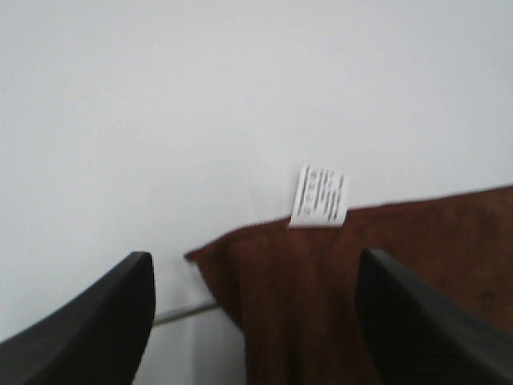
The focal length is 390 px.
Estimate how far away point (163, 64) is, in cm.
28.1
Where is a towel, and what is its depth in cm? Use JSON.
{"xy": [282, 281], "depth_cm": 18.8}
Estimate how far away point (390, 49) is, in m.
0.310
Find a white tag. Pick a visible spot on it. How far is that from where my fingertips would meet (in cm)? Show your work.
Where the fingertips would meet: at (254, 279), depth ≈ 12.1 cm
White tag: at (321, 196), depth ≈ 20.2 cm
Ahead = object depth - fingertip depth = 20.2 - 12.1 = 8.1 cm
Right of the fingertips ≈ 3.4 cm
Down from the fingertips ≈ -2.1 cm
Total distance = sqrt(ahead^2 + right^2 + down^2) = sqrt(8.1^2 + 3.4^2 + (-2.1)^2) = 9.0 cm
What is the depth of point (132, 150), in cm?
23.2
